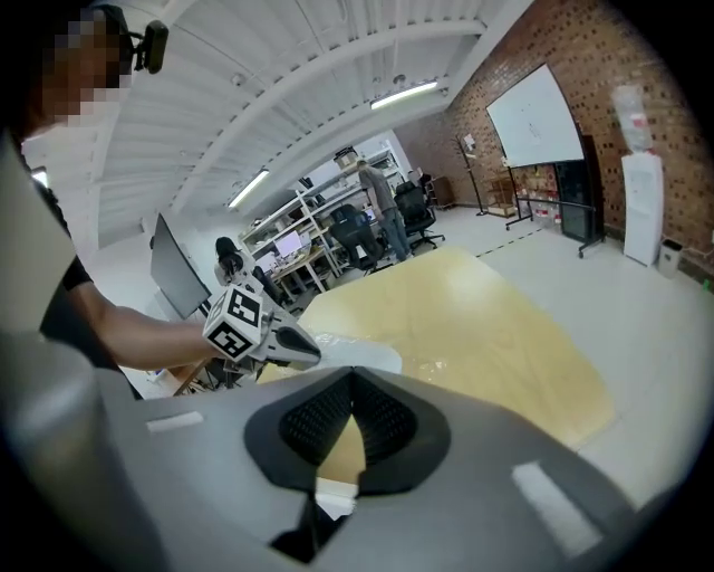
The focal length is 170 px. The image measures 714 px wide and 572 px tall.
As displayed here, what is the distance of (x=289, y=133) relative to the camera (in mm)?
2330

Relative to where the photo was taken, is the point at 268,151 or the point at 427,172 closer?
the point at 268,151

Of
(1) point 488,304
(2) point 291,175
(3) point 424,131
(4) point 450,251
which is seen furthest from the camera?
(3) point 424,131

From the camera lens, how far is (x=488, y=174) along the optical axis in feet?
8.084

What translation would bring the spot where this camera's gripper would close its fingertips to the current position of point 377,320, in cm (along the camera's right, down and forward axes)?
(5.8, 3.4, 28.0)

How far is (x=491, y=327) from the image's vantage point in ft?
0.706

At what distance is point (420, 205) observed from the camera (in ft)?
8.554

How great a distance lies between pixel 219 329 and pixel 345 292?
467mm

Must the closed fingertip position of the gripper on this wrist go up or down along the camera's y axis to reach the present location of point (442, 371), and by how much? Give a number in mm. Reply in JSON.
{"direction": "down", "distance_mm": 69}

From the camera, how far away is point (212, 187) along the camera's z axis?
7.956ft

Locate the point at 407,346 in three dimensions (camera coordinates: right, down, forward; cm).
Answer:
(9.0, 11.1, 27.5)

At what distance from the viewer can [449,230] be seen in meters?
2.906

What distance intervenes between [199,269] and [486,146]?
222.08 inches

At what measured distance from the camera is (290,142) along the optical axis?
8.613 feet

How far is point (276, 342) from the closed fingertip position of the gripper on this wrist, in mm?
199

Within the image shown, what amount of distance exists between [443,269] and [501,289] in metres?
0.180

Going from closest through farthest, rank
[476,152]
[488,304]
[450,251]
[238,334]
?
[238,334], [488,304], [450,251], [476,152]

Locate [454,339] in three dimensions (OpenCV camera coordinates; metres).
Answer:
(0.157, 0.089, 0.238)

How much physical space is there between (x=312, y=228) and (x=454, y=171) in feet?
13.124

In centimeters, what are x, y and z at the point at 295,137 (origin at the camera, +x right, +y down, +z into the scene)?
(-117.2, -280.0, 255.3)

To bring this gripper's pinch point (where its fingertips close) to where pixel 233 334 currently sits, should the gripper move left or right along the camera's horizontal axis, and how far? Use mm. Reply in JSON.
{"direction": "left", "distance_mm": 155}

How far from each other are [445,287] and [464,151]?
14.230 ft

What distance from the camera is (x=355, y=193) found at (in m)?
3.097

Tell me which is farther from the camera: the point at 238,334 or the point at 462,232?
the point at 462,232

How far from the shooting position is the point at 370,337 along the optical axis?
1.121 feet

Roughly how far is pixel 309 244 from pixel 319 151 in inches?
84.44
